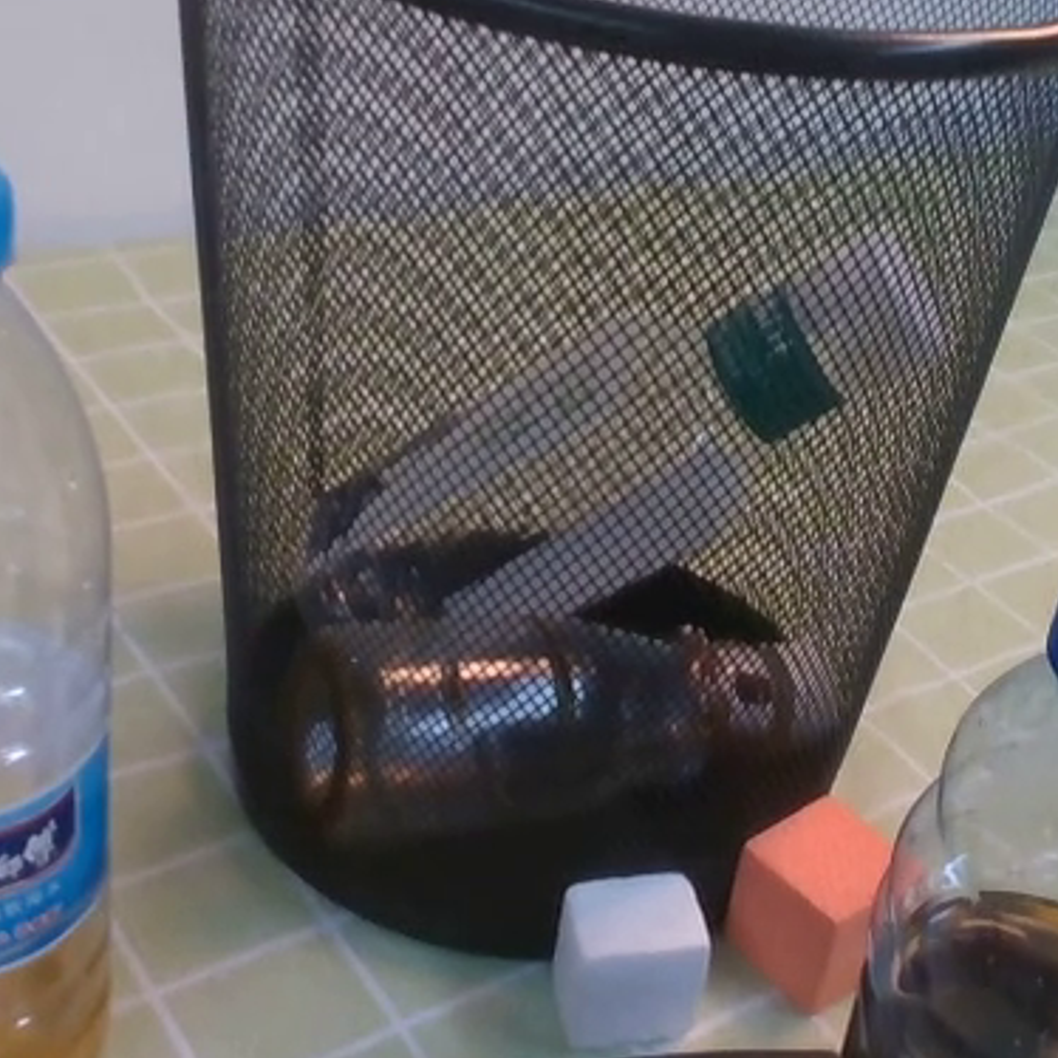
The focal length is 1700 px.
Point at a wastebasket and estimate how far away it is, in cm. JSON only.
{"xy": [640, 106], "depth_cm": 31.3}
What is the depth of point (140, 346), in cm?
70.2
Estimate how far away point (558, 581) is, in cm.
39.2
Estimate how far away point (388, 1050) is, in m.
0.422
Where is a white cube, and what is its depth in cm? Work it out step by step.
Pixel: (635, 949)
Endpoints: (555, 961), (708, 961)
Span in pixels = 708 − 555 = 153 px
Actual span ≈ 3.8 cm
Distance from the camera = focal length × actual span / span in pixels = 1700 × 3.8 / 153 = 42.2 cm
